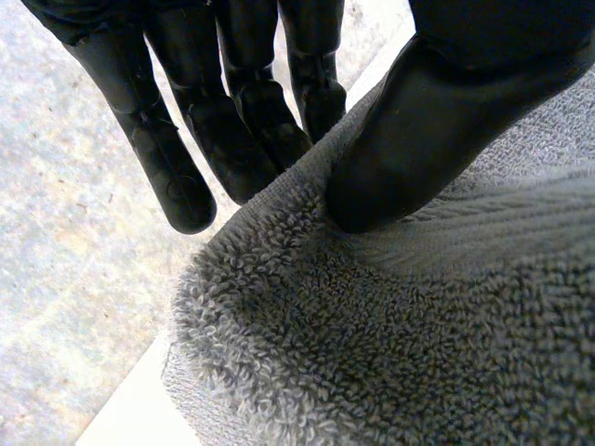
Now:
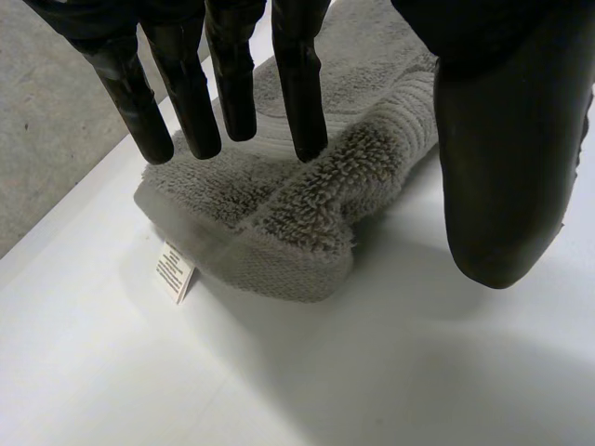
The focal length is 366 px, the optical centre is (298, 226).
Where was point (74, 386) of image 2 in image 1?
out of view
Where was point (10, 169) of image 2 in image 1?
[153, 249]
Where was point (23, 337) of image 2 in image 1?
out of view
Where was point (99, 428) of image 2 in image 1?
out of view
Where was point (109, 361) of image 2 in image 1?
out of view
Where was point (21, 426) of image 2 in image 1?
out of view
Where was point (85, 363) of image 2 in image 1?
out of view
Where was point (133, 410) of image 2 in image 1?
out of view
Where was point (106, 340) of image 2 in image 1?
out of view
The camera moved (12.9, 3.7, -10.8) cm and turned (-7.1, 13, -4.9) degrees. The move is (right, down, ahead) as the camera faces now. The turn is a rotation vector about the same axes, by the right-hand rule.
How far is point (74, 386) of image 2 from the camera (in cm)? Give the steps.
Same point in image 1: out of view, so can't triangulate
Estimated depth ≈ 20.2 cm
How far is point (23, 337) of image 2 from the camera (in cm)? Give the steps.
Same point in image 1: out of view, so can't triangulate
Estimated depth ≈ 28.1 cm
